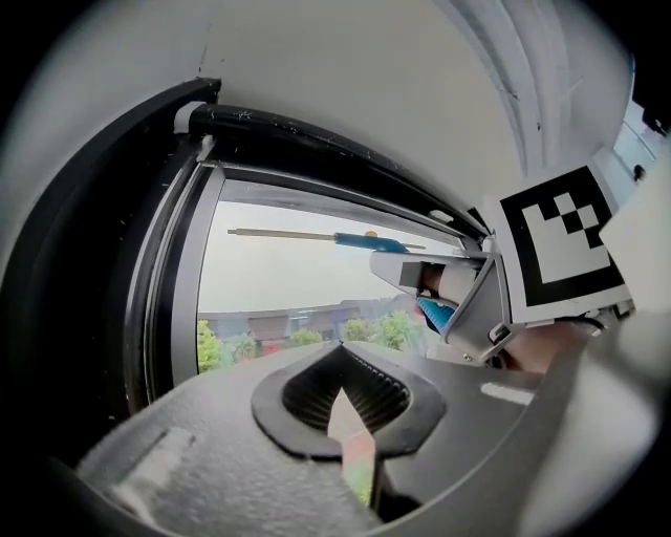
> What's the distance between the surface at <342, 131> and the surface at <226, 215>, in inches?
9.8 inches
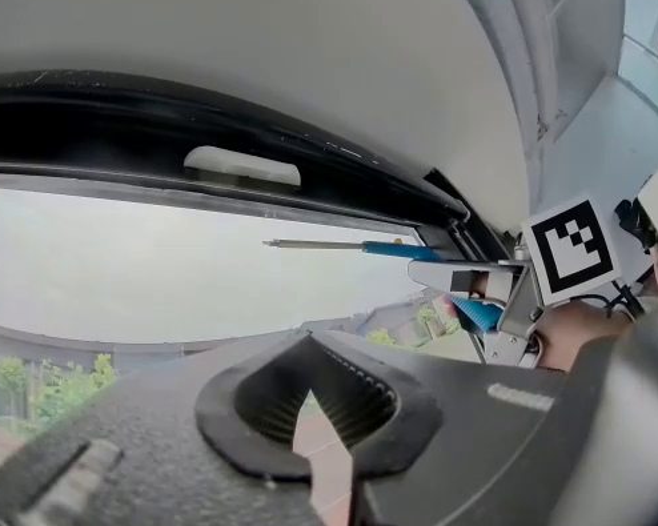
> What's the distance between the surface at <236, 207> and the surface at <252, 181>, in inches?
3.8 inches
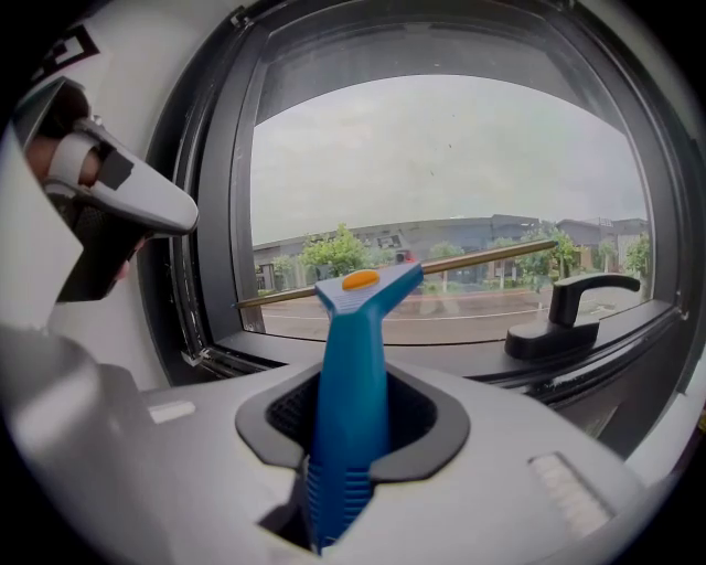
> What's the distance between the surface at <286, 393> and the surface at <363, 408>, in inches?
1.3 inches
